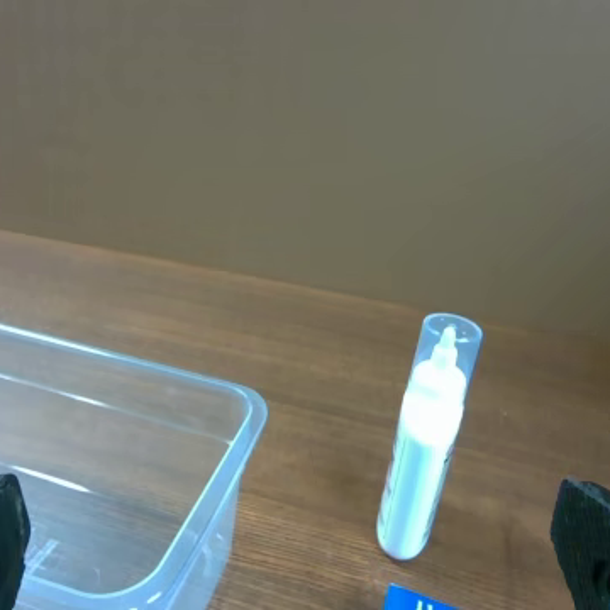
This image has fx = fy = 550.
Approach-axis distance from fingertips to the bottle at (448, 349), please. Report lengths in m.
0.165
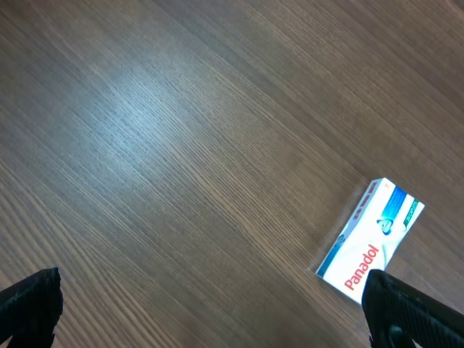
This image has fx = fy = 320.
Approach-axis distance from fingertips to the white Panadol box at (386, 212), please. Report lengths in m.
0.191
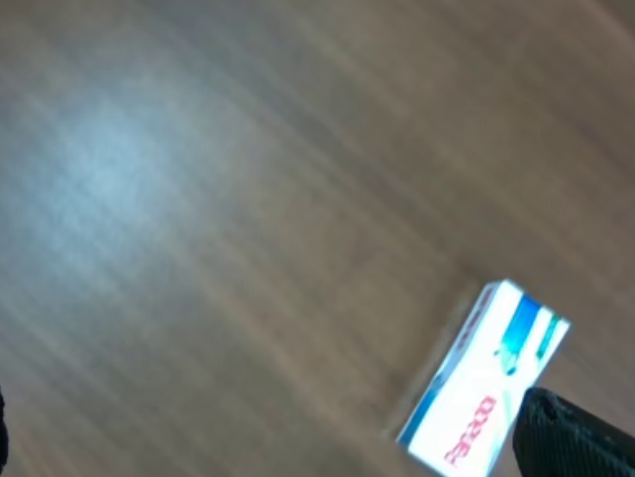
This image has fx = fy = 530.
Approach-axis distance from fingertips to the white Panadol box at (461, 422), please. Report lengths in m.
0.157
